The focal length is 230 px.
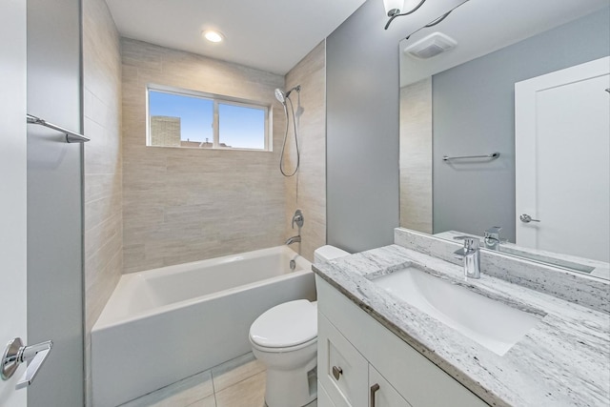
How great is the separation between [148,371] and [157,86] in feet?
7.43

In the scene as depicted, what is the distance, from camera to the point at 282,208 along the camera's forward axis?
277cm

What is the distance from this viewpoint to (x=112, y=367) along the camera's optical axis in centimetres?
136

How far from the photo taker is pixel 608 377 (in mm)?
436

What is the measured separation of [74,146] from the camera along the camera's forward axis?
1.17 metres

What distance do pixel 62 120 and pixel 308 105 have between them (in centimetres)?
177

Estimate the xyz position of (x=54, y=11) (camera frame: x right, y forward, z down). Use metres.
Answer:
(-1.07, 0.99, -0.82)

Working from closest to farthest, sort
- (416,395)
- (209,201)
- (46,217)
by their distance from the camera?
(416,395) → (46,217) → (209,201)

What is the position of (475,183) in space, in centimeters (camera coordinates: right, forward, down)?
(76, 103, -9)

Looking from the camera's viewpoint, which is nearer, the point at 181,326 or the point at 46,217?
the point at 46,217

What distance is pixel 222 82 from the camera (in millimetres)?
2350

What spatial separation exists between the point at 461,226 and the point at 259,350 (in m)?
1.21

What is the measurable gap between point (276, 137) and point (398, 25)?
1618mm

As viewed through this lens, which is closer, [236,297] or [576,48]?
[576,48]

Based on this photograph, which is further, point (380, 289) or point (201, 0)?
point (201, 0)

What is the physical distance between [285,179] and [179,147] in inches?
44.5

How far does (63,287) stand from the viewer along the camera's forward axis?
103 centimetres

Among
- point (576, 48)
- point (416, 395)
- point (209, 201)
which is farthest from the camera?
point (209, 201)

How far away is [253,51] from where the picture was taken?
2.19 metres

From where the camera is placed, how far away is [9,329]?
1.37 feet

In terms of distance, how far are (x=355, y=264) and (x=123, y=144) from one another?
7.11ft

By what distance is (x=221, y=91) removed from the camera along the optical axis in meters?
2.35

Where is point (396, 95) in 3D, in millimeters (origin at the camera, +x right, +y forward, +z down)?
(548, 1396, -648)
